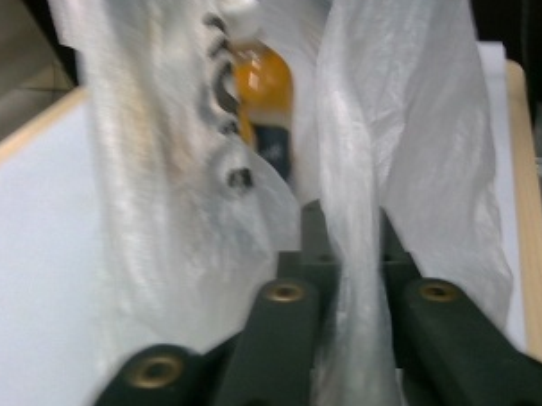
- Could you check which is nearer to the camera, the spot at (440, 312) or the spot at (177, 84)?
- the spot at (440, 312)
- Which is more close to camera, the spot at (186, 61) or the spot at (6, 38)?
- the spot at (186, 61)
- Can you tell how far the spot at (417, 288) is from the camera?
- 6.9 cm
